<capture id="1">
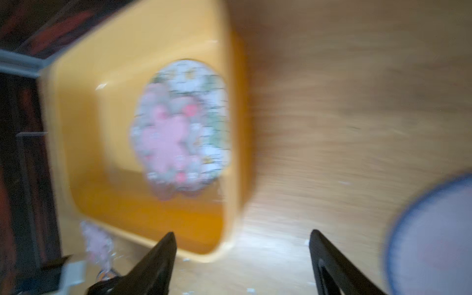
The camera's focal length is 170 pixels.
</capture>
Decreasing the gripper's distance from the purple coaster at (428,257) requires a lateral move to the right.
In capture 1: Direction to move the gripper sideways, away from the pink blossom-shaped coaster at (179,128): right.
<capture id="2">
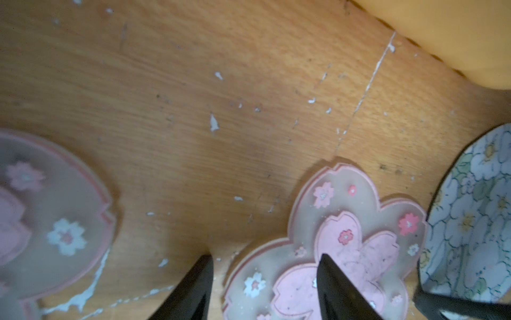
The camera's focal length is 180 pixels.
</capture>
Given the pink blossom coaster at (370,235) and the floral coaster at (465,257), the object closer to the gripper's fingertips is the pink blossom coaster.
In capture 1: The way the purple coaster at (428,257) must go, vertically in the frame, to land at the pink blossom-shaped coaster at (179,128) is up.
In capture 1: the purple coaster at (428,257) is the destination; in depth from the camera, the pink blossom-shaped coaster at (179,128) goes closer
